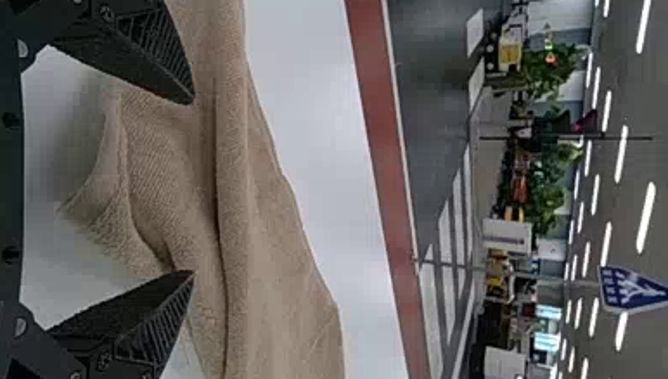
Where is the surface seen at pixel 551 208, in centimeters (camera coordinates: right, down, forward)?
(563.2, 49.3, 961.5)

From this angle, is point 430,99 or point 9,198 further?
point 430,99

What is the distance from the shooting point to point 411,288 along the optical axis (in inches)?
143.30

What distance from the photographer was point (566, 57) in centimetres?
816.5

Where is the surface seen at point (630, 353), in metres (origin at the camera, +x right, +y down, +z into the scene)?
(4.619, 2.562, 5.748)

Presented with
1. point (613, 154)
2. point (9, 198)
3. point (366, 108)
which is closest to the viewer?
point (9, 198)

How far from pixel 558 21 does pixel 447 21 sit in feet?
33.491

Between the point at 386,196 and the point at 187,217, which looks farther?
the point at 386,196

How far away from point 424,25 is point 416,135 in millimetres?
1155

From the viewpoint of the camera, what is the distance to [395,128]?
304.5 cm

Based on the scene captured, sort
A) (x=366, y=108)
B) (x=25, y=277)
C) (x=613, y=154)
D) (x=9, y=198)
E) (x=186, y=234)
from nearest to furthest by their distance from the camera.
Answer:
(x=9, y=198) → (x=25, y=277) → (x=186, y=234) → (x=366, y=108) → (x=613, y=154)

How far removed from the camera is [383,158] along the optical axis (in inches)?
111.48

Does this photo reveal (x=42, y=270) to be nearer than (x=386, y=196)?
Yes

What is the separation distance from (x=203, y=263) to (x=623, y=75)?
9.961 metres

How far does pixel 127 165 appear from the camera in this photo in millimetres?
207

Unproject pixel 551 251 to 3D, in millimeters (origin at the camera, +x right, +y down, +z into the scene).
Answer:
(6468, 1856, 11044)

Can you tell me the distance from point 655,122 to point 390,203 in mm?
5370

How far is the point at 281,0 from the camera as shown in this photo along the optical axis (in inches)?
13.50

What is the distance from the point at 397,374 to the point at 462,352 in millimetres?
6712

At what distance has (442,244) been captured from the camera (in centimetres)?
482.2

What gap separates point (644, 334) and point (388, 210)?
5046mm

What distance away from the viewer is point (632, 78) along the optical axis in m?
7.093

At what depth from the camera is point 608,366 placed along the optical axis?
6.624 metres
